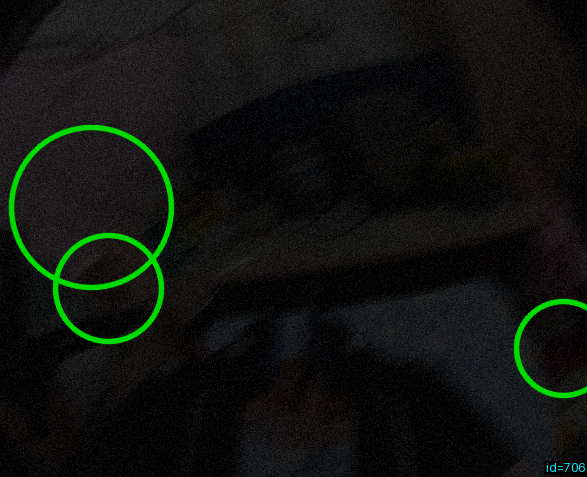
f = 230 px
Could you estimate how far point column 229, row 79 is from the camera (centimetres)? Around 91.6 centimeters.
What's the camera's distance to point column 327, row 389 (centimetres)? Around 6.2 centimeters.
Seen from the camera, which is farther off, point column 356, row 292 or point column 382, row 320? Point column 356, row 292.
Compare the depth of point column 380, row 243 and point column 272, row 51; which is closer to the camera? Point column 380, row 243.
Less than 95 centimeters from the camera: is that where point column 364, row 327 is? Yes.
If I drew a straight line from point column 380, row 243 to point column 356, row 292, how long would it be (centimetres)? Around 22.8 centimeters.
